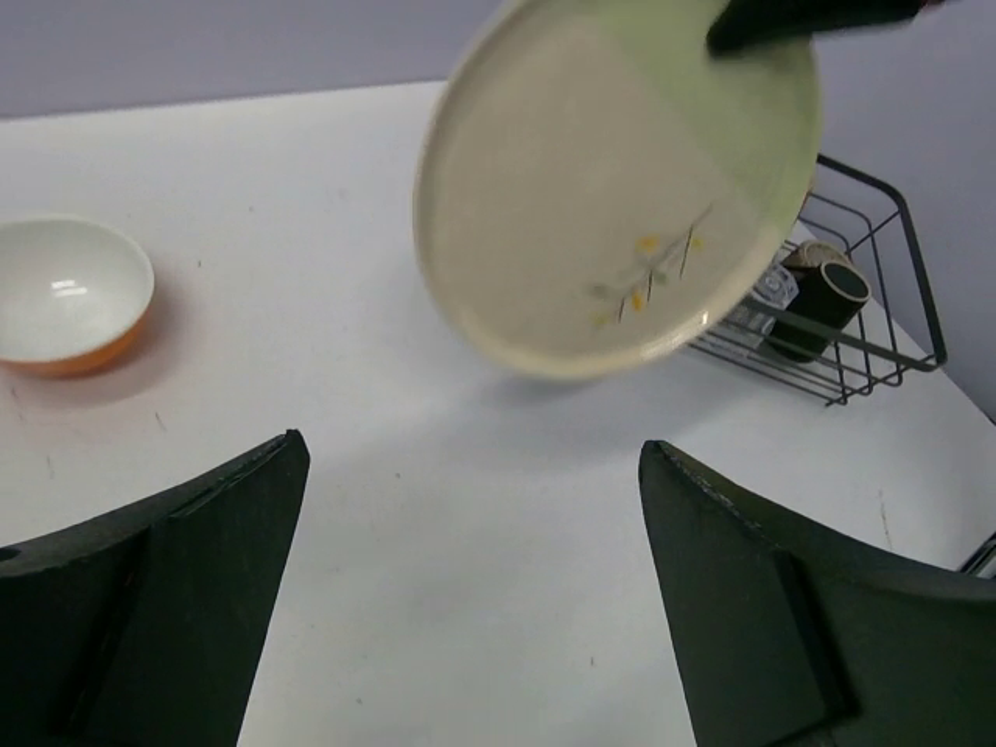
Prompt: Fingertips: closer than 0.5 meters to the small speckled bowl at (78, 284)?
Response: Yes.

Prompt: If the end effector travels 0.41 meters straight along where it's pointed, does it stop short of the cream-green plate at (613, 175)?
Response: No.

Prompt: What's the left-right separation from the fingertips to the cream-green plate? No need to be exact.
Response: Right 0.06 meters.

